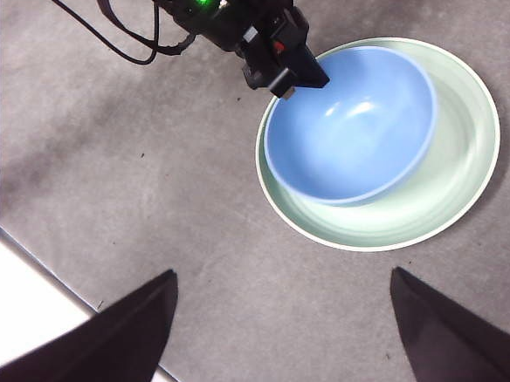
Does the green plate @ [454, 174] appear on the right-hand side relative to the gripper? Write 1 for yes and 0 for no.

1

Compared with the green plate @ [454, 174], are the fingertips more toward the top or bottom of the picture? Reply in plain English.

The fingertips are nearer the bottom of the picture than the green plate @ [454, 174].

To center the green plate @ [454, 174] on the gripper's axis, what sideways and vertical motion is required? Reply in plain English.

Go 13.9 cm right and 3.5 cm down.

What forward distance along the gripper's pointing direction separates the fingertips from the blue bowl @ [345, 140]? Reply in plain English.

Still 24.7 cm.

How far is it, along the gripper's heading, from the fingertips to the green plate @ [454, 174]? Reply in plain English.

20.0 cm.

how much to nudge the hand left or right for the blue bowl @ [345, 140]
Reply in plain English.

About 5.6 cm right, I think.

